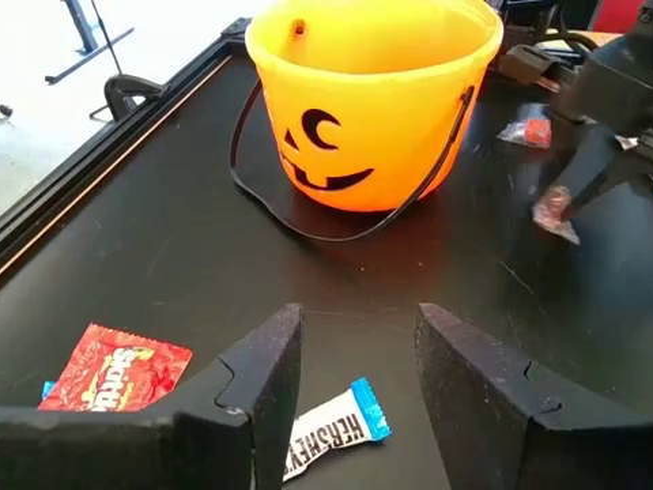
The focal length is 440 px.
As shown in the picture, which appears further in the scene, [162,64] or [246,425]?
[162,64]

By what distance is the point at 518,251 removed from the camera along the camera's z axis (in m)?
0.343

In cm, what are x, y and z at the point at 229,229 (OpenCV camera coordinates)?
(-8.3, -1.3, 36.9)

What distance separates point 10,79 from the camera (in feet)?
8.012

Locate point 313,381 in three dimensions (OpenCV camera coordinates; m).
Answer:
(-0.008, 0.086, 0.275)

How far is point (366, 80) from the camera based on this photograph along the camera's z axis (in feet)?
0.846

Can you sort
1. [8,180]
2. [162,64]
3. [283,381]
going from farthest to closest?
[162,64], [8,180], [283,381]

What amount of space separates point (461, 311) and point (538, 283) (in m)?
0.062

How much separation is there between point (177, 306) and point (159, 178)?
0.159m

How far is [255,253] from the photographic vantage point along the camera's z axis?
35.0 centimetres

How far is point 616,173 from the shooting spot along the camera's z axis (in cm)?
31.5

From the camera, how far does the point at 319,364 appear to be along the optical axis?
283mm

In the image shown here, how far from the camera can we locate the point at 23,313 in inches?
12.46

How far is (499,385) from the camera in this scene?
6.5 cm

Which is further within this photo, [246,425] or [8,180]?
[8,180]

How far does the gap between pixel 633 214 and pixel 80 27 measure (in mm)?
3099

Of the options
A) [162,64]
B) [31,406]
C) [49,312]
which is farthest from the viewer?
[162,64]

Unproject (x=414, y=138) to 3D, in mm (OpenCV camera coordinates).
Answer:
(58, -71, 298)

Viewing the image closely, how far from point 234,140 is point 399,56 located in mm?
166

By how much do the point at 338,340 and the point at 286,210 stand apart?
134 millimetres

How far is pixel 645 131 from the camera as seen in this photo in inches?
10.66

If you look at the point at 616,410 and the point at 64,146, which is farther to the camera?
the point at 64,146

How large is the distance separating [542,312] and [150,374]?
0.262m
